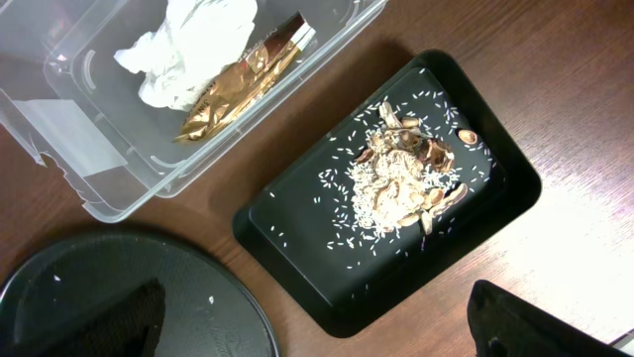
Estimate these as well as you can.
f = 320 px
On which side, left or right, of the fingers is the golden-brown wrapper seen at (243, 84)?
left
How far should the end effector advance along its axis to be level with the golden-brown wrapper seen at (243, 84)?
0.247 m
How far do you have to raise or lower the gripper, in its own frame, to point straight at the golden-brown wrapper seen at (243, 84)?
up by 0.024 m
